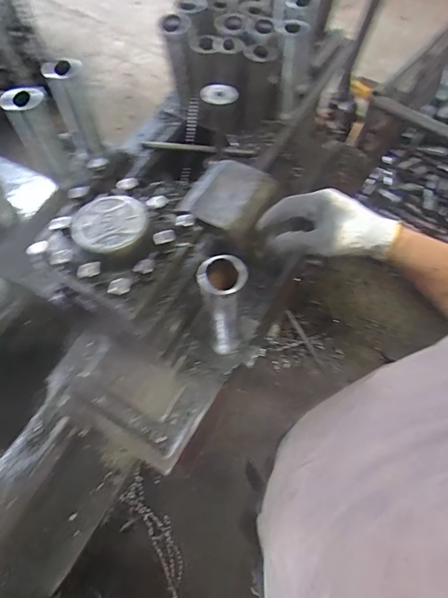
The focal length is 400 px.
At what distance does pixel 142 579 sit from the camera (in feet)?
3.945

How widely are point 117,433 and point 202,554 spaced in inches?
37.15

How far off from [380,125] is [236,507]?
4.556 feet

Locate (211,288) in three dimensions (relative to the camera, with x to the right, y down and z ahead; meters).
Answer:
(-0.014, -0.011, 0.449)

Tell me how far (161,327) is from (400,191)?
1.341 metres

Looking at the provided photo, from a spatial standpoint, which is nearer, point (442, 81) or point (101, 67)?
point (442, 81)

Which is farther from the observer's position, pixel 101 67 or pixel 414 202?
pixel 101 67

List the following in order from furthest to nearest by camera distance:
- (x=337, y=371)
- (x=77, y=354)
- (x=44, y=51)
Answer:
(x=44, y=51), (x=337, y=371), (x=77, y=354)

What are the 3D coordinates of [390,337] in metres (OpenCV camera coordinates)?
(0.654, 0.150, 1.566)

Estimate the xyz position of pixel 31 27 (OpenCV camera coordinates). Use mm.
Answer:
(-871, -1230, 1811)

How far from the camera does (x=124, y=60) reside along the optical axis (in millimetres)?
2185

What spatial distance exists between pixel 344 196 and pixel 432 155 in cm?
137.1

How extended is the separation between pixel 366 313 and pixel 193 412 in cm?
117.7

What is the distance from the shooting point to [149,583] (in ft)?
3.948

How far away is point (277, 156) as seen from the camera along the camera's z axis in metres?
0.885

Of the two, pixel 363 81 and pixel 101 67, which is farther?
pixel 101 67

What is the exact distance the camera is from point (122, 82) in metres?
2.280

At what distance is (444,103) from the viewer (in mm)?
1732

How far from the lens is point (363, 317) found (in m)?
1.587

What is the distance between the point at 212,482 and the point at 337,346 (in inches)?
27.15

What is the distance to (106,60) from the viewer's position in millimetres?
2212

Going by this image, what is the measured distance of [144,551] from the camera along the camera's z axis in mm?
1237

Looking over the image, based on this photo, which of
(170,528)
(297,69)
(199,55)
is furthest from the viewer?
(170,528)
